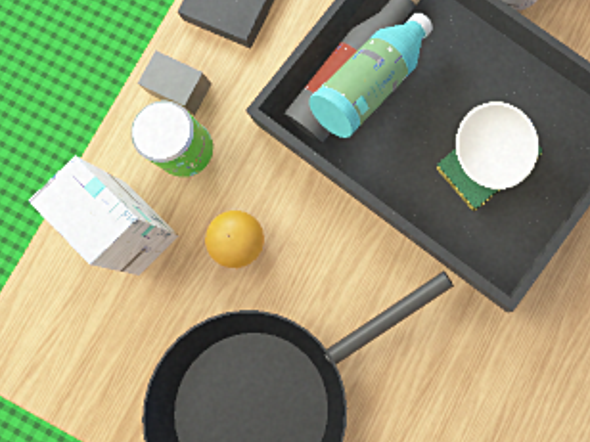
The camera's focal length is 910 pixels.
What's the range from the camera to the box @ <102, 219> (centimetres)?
101.7 cm
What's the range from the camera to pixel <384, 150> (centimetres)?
115.6 cm
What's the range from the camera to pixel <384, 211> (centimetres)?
107.4 cm
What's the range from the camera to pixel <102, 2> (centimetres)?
212.4 cm
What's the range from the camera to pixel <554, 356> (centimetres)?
109.8 cm
